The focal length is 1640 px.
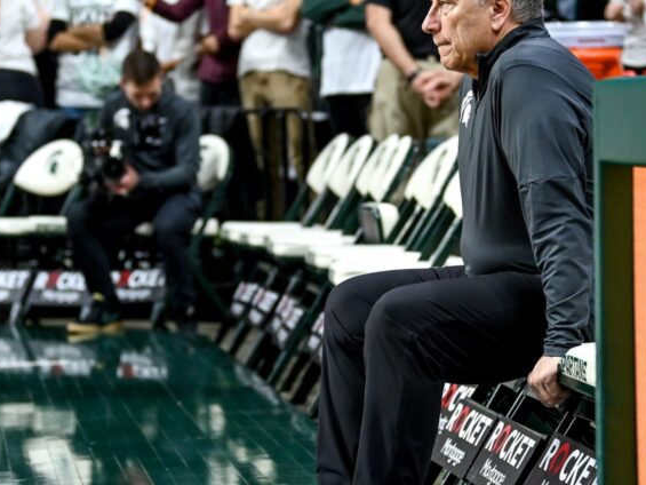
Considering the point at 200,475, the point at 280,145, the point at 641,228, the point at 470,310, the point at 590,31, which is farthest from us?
the point at 280,145

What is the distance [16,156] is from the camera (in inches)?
397

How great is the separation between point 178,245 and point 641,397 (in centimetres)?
657

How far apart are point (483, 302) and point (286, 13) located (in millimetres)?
6290

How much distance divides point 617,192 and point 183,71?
8305 millimetres

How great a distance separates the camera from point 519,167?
3649 mm

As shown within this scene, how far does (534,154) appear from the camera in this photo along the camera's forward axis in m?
3.61

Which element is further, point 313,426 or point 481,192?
point 313,426

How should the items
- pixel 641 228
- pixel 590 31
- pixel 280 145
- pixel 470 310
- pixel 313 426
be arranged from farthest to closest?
1. pixel 280 145
2. pixel 590 31
3. pixel 313 426
4. pixel 470 310
5. pixel 641 228

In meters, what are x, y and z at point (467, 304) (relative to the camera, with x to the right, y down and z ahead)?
(0.33, 0.14, 3.74)

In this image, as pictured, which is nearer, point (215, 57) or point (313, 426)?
point (313, 426)

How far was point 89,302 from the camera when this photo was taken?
9407 mm

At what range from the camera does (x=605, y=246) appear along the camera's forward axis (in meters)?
2.84

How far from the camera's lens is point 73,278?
31.6 ft

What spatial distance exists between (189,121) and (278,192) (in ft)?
3.78

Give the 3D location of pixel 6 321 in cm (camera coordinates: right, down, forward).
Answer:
(-188, 47, 972)

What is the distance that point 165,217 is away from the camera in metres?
9.20

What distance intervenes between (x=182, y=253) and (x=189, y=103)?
84cm

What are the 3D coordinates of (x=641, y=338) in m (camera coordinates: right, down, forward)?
(0.54, 0.16, 2.78)

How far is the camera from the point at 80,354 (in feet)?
27.0

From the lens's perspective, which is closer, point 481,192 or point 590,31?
point 481,192

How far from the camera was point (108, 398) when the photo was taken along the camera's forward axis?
22.5ft

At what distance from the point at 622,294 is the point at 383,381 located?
3.21 ft
